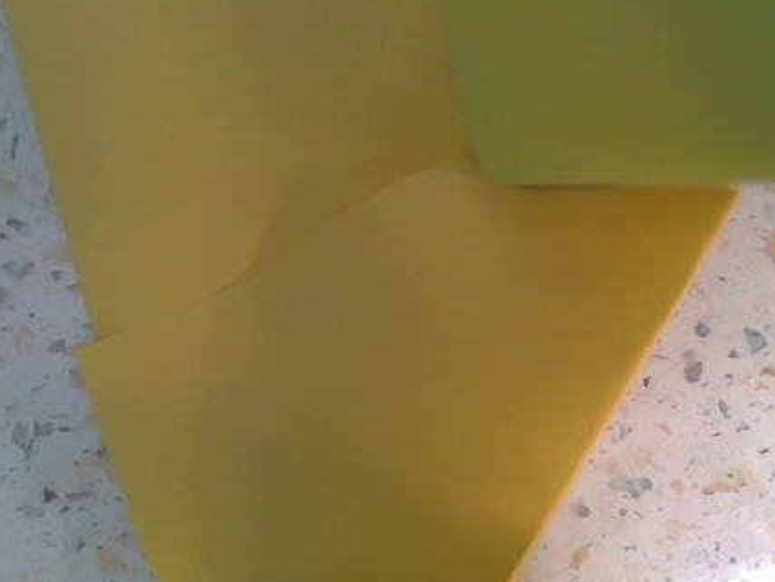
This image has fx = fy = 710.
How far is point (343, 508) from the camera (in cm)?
10.0
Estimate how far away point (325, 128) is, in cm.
10.0
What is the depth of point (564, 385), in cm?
9.9
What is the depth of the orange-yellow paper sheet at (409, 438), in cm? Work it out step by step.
True span ≈ 5.8 cm
Edges: (192, 308), (544, 519)
Span in the image = √((544 - 192)² + (519 - 308)²) = 410 px
Depth = focal length × true span / span in the image = 710 × 5.8 / 410 = 10.0 cm
